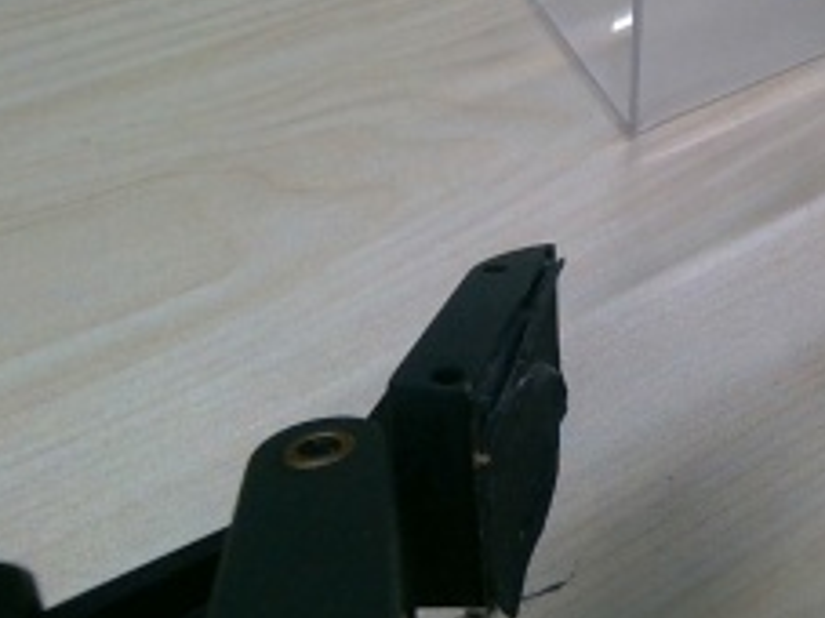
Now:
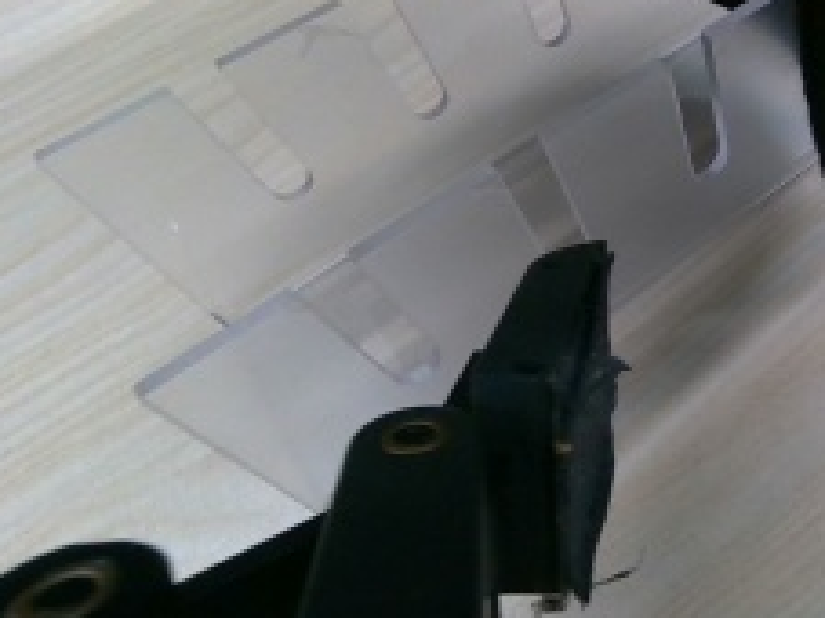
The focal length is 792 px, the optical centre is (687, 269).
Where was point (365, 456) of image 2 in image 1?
on the gripper
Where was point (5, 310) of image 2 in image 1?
out of view
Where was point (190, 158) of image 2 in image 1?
out of view
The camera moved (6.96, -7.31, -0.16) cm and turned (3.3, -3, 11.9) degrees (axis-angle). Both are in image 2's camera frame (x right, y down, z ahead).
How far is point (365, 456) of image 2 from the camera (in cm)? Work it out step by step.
Same point in image 1: it moves with the camera, so can't triangulate
Depth ≈ 7.0 cm
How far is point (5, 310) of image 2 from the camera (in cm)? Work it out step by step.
Same point in image 1: out of view, so can't triangulate
Depth ≈ 22.5 cm
